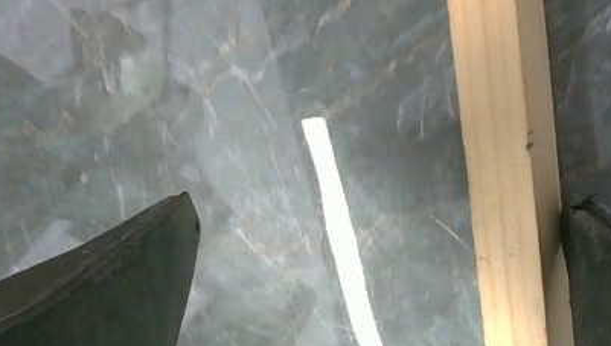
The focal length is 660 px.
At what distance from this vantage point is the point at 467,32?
0.450ft

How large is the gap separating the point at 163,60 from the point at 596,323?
0.15 metres

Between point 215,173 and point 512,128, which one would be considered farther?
point 215,173

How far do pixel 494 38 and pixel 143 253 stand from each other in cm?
8.1

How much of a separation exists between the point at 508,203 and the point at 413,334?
59 millimetres

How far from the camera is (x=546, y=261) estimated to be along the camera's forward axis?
139 mm

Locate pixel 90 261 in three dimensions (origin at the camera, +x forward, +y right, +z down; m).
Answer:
(0.107, -0.033, 0.013)

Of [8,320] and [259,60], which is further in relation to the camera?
[259,60]

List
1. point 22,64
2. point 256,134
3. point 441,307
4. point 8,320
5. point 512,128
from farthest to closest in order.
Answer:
point 22,64 → point 256,134 → point 441,307 → point 512,128 → point 8,320

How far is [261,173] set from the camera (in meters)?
0.20

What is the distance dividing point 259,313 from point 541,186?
10.7 centimetres

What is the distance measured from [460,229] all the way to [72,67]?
0.15 m

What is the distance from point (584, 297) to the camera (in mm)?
127

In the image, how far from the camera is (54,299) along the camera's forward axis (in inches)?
3.63

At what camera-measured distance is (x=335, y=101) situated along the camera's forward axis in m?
0.18

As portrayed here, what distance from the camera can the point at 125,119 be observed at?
0.759 feet

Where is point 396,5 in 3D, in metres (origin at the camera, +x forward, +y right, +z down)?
(0.164, 0.023, -0.043)

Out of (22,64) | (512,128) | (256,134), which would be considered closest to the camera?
(512,128)

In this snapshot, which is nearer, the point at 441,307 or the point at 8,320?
the point at 8,320

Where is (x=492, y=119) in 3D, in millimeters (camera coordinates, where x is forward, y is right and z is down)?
(138, 40, -11)

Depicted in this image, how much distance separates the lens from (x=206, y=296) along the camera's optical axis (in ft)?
0.74

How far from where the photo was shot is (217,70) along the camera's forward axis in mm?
203

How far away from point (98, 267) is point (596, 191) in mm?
106
